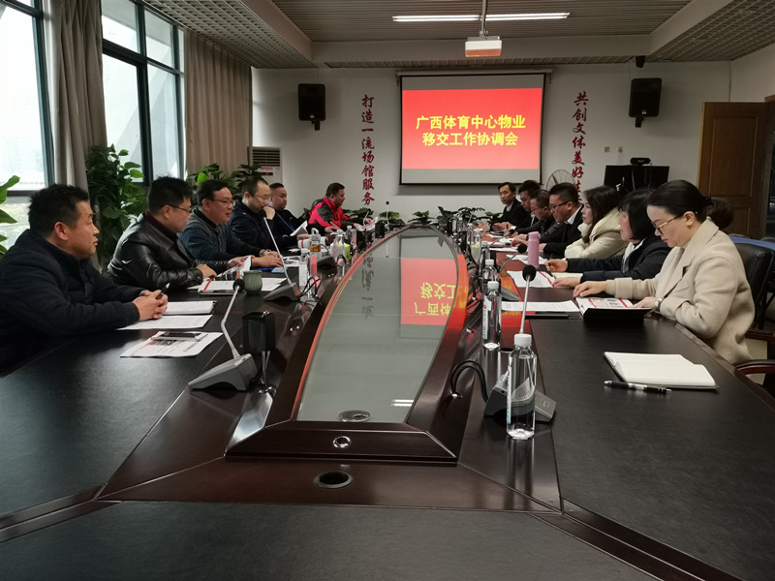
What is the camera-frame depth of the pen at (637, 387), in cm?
155.4
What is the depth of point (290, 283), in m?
2.740
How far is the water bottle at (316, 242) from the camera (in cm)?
474.3
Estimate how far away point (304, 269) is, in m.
2.819
